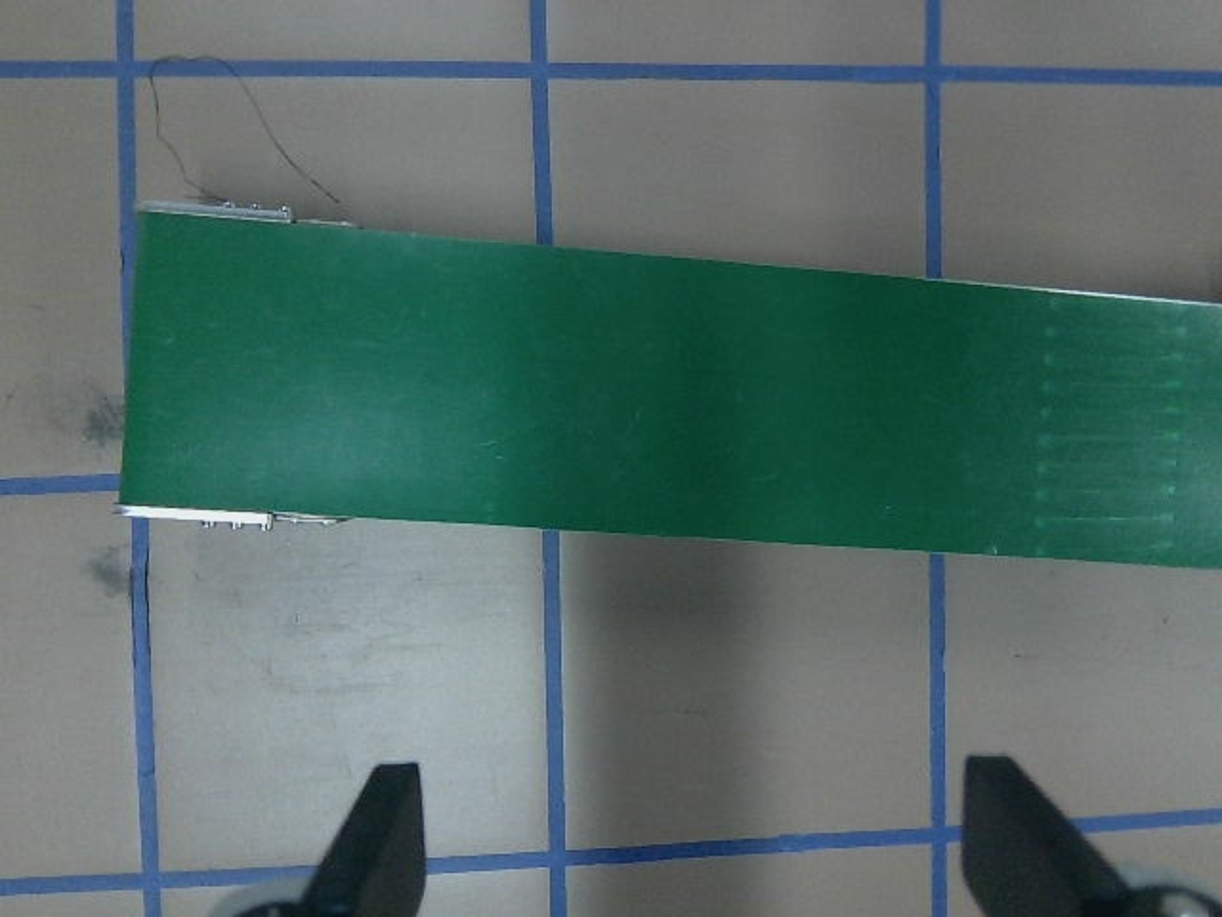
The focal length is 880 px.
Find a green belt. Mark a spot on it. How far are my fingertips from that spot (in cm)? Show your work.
Where the fingertips would meet: at (684, 779), depth ≈ 16.0 cm
Green belt: at (329, 371), depth ≈ 45.8 cm
Ahead = object depth − fingertip depth = 45.8 − 16.0 = 29.8 cm
Right of the fingertips ≈ -16.2 cm
Down from the fingertips ≈ -10.3 cm
Total distance = √(ahead² + right² + down²) = √(29.8² + (-16.2)² + (-10.3)²) = 35.4 cm
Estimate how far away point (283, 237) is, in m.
0.46
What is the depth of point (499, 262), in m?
0.47
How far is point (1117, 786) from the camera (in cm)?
56.8
